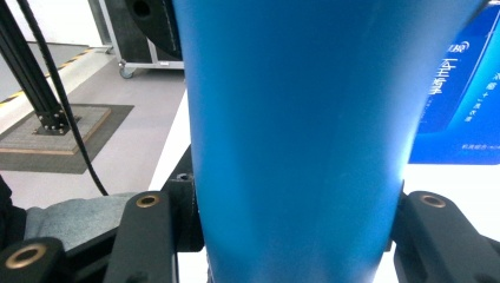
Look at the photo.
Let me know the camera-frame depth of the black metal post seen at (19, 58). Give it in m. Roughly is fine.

~1.09 m.

